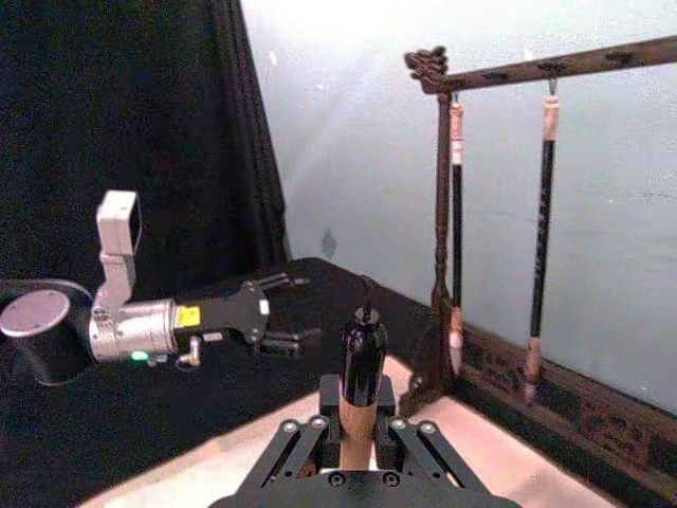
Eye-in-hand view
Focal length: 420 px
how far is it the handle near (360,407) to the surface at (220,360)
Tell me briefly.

Just about 49.6 cm.

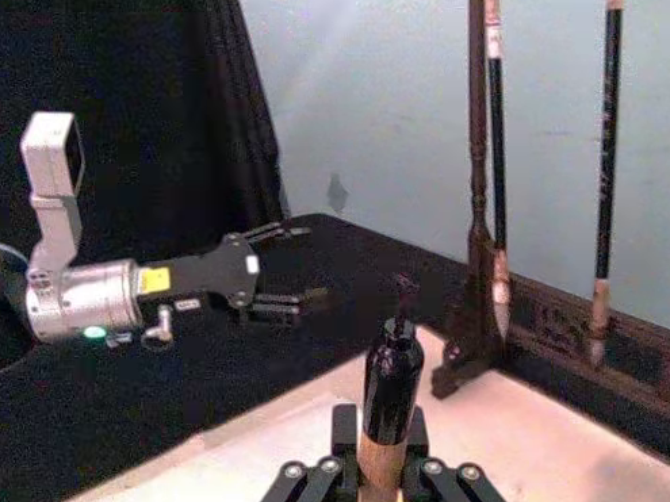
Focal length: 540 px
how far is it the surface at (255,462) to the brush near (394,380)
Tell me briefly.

Just about 30.3 cm.

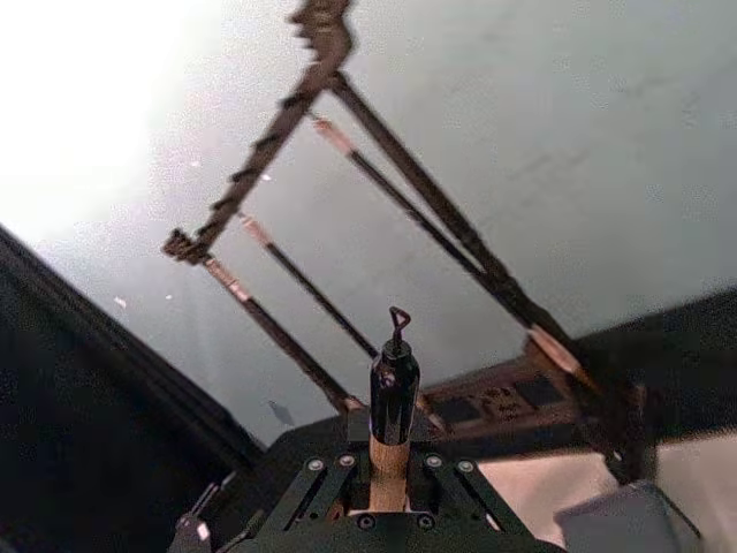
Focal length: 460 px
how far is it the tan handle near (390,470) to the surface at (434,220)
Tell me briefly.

Just about 36.1 cm.

